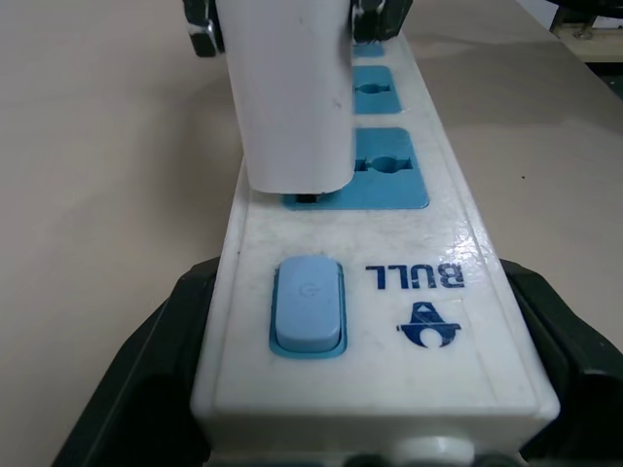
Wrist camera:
| the charger at (291,93) to the spot at pixel (514,282) straight line (cm) | 5.5 |
| the spot at pixel (135,157) to the spot at pixel (118,184) straight line (cm) | 1.6 |
| the spot at pixel (295,165) to the spot at pixel (428,157) straight line (cm) | 3.8 |
| the spot at pixel (135,191) to the spot at pixel (401,117) straight line (cm) | 9.3 |
| the spot at pixel (135,191) camera depth (cm) | 13.5 |
| nearer the camera, the spot at pixel (135,157) or the charger at (291,93) | charger at (291,93) |
| the spot at pixel (118,184) camera depth (cm) | 13.8 |
